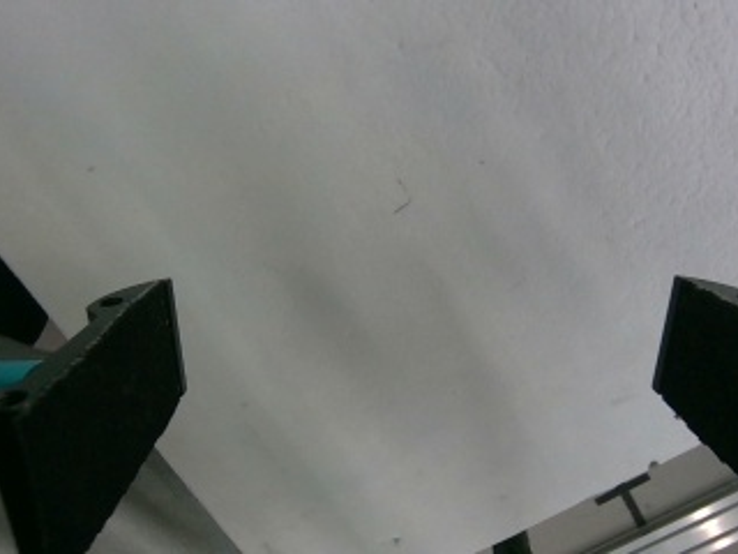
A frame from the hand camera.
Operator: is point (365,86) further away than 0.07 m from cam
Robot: yes
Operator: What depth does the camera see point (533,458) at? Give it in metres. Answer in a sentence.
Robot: Along the camera's viewing axis, point (533,458) is 0.144 m out.
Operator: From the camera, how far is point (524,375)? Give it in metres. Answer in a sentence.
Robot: The z-distance from the camera to point (524,375) is 0.138 m.
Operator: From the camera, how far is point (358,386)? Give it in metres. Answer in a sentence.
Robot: The photo places point (358,386) at a depth of 0.138 m.
